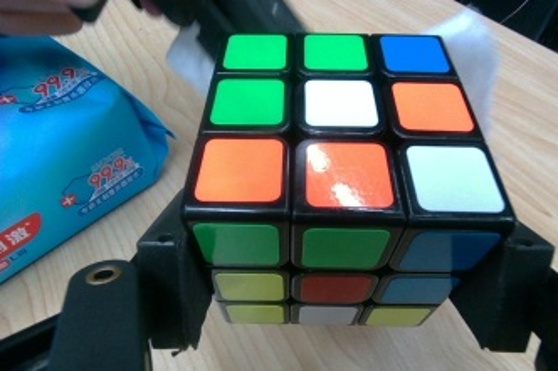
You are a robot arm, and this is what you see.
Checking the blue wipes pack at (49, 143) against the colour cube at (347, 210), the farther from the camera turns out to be the blue wipes pack.
